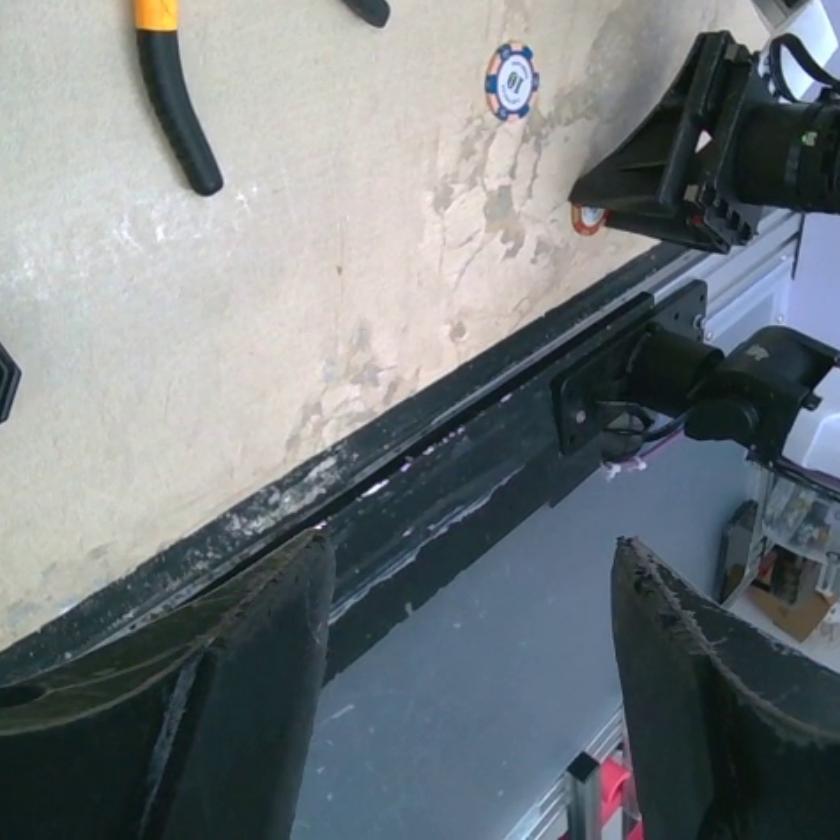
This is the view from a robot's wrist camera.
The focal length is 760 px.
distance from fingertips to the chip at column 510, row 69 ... 33 centimeters
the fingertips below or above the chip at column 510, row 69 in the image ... below
